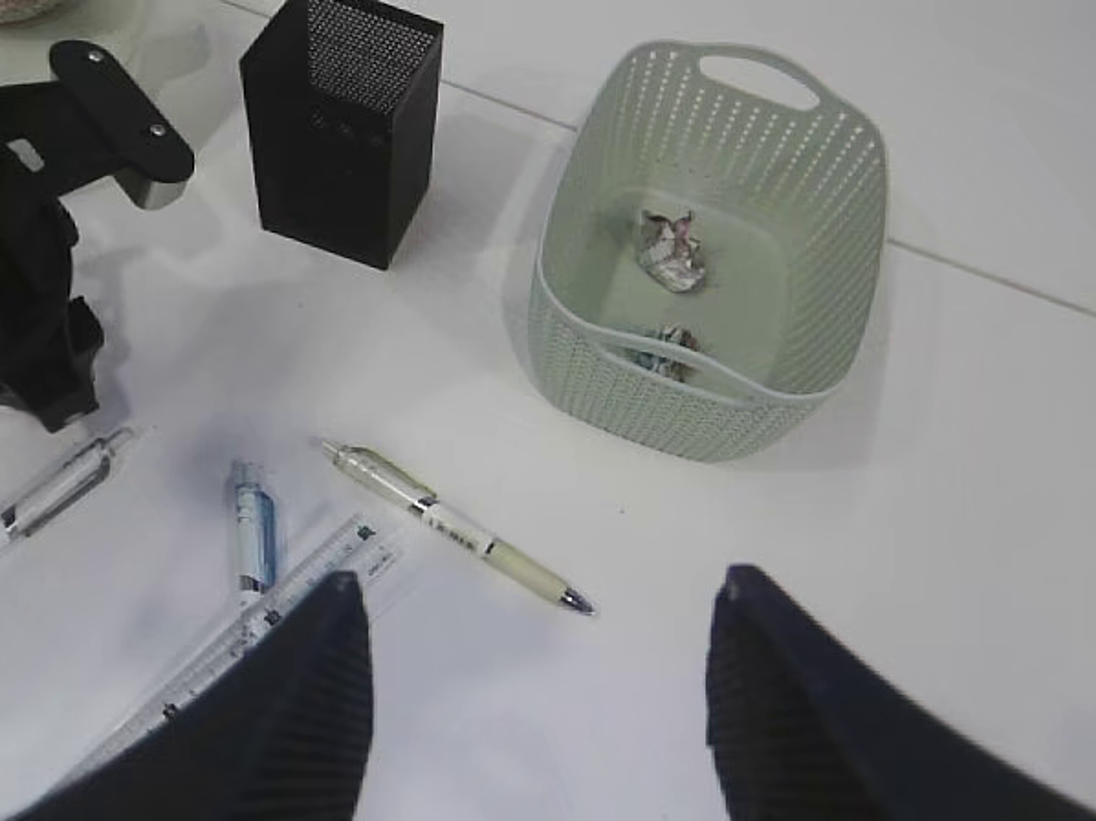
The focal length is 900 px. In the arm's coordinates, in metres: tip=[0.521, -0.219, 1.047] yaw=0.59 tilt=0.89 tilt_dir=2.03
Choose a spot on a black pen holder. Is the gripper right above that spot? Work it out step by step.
Black pen holder: pixel (341, 74)
Where the gripper would land: (418, 761)
Error right in the image ≈ -0.056 m
Error up in the image ≈ 0.331 m
Image right, in the arm's axes = (cos(yaw), sin(yaw)) = (cos(0.59), sin(0.59)) = (0.831, 0.556)
Image up, in the arm's axes = (-sin(yaw), cos(yaw)) = (-0.556, 0.831)
Move = error right * image right + error up * image up = -0.056 * (0.831, 0.556) + 0.331 * (-0.556, 0.831) = (-0.231, 0.244) m
Goal = tip + move = (0.521, -0.219) + (-0.231, 0.244) = (0.290, 0.025) m
Length of the move = sqrt((-0.231)^2 + 0.244^2) = 0.336 m
Lined up (within 0.02 m)? 0.336 >= 0.02, so no
